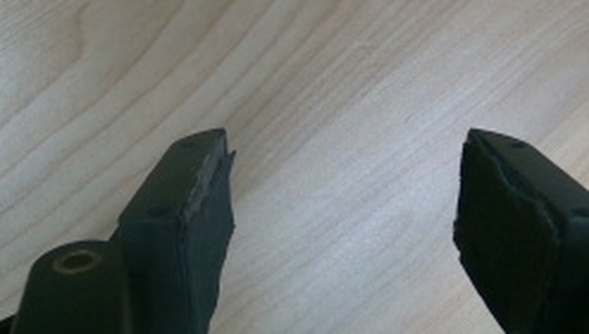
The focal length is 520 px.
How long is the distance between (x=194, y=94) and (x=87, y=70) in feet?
0.12

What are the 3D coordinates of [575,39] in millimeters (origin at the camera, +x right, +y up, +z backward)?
(124, 56, -225)

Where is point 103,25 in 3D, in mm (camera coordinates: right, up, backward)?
(-66, 49, -184)

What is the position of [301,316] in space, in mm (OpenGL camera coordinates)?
(3, -56, -193)

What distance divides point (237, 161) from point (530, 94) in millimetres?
128

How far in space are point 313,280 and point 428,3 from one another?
12.0cm

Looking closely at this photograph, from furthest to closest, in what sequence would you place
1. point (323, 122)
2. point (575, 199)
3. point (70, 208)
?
point (323, 122) > point (70, 208) > point (575, 199)

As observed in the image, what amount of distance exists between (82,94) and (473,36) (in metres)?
0.15

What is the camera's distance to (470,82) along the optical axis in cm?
21.3

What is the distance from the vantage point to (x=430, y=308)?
0.670ft

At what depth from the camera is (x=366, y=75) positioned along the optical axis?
20.3 cm

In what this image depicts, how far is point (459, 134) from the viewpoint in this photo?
0.691 ft

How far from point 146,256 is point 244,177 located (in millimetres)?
112

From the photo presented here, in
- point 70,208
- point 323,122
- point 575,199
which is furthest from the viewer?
point 323,122

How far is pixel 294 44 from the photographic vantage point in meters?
0.20

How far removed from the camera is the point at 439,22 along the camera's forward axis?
211 millimetres

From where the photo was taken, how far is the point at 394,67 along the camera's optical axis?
0.676 ft

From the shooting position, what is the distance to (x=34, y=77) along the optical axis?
0.18 meters

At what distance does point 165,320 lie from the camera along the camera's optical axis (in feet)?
0.27

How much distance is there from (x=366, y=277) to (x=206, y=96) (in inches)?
3.60

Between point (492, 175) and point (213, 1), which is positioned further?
point (213, 1)

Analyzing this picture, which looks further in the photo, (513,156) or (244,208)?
(244,208)
